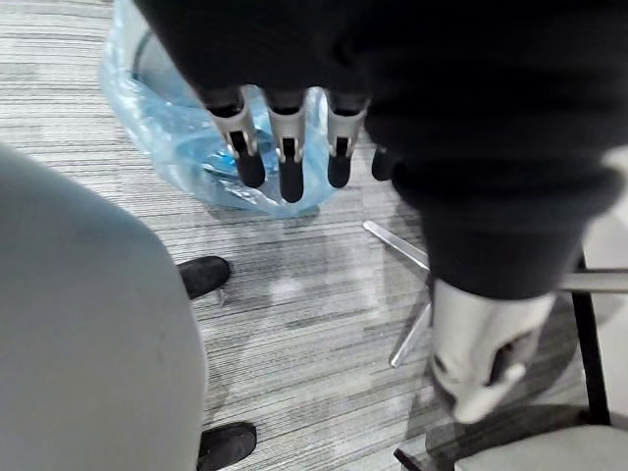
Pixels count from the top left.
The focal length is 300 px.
0.085 meters: is the spot at pixel (235,121) farther than that from the camera?

yes

Compare the depth of the spot at pixel (152,139) and the spot at pixel (525,316). Which is farther?

the spot at pixel (152,139)

How far does the camera sit from the spot at pixel (390,340)?

0.663 meters

Checking: how far is the spot at pixel (97,333) from the spot at pixel (152,139)?

0.225 meters

